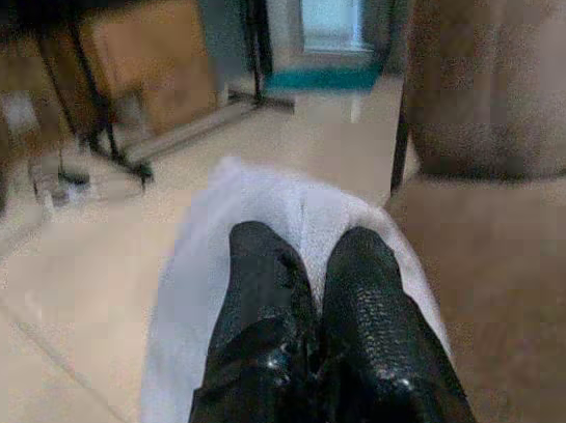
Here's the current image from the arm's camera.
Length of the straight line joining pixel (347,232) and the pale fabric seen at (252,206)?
0.022 m.
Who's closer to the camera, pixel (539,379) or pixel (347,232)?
Pixel (347,232).
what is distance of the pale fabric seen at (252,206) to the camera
0.091 m.
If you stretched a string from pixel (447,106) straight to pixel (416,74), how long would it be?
0.040 m.
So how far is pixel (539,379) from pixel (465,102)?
0.231 m.
